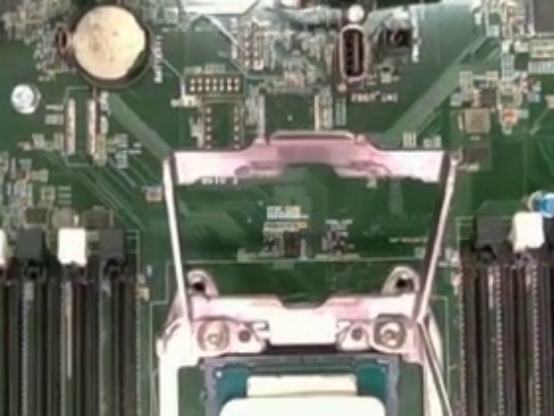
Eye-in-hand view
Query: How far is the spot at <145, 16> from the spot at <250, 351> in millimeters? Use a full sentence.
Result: Measured in 3D, the distance from the spot at <145, 16> to the spot at <250, 351> is 95 mm.
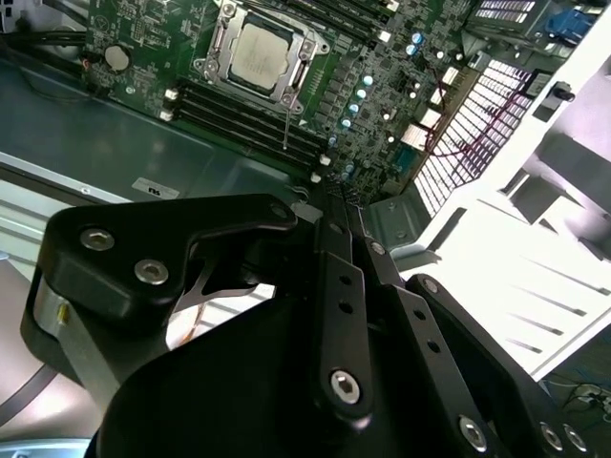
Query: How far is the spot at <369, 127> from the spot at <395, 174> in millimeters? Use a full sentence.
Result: Measured in 3D, the distance from the spot at <369, 127> to the spot at <395, 174> is 53 mm.
